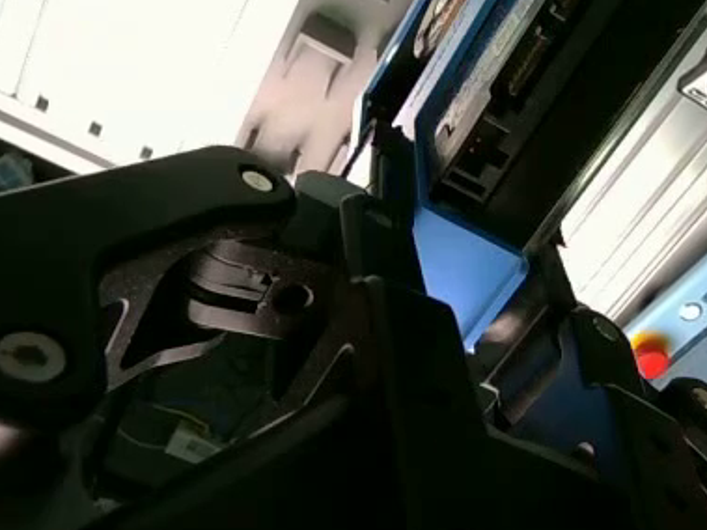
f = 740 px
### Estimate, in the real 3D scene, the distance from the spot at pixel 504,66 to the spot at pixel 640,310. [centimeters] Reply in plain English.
~54.5 centimetres

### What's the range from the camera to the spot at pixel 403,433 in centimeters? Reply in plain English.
The camera is 7.6 centimetres from the spot at pixel 403,433.

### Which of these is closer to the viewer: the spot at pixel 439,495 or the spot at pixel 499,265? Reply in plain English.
The spot at pixel 439,495 is the nearer one.

